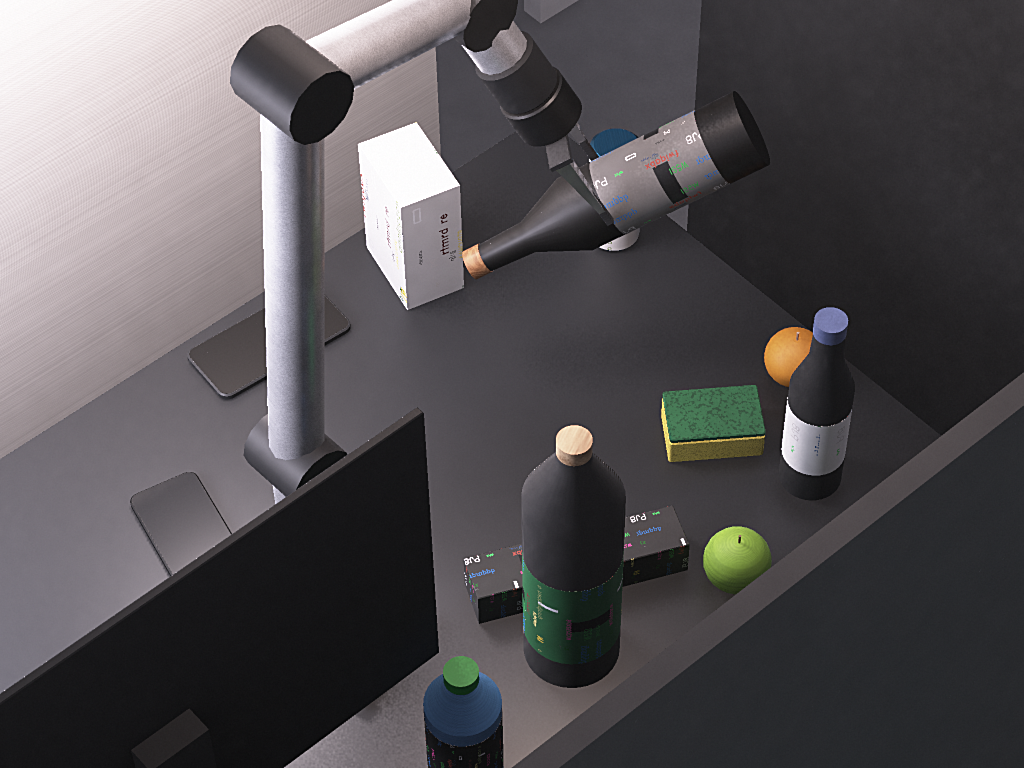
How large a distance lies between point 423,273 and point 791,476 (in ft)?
1.406

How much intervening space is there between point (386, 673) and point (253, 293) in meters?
0.870

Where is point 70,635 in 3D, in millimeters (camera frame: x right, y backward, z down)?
(-406, -2288, 231)

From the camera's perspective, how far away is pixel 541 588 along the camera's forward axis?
213.8cm

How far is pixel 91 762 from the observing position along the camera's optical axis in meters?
1.864

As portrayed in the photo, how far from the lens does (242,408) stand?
2.451 meters

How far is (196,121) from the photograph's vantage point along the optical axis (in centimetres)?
262.4

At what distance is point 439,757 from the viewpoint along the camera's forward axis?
6.980 ft

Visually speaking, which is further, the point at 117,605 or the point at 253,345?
the point at 253,345

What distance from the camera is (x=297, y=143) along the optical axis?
1.909 meters

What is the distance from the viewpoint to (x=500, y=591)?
2.261 metres

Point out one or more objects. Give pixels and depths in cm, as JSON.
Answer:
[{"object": "bottle", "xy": [463, 718], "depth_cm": 208.1}]

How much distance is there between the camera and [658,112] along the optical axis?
4.025 metres

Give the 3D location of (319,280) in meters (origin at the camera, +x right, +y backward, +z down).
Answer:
(-0.157, -2.035, -0.085)

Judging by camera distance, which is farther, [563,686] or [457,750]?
[563,686]

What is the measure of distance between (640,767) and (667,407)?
76.5 cm

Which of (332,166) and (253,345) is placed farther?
(332,166)

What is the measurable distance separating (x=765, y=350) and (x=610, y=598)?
0.398 m
